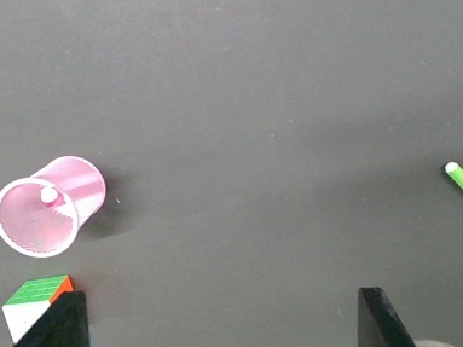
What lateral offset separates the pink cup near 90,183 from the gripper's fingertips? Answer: 18.4 cm left to line up with the pink cup near 90,183.
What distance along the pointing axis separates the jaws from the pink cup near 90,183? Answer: 38.9 cm more.
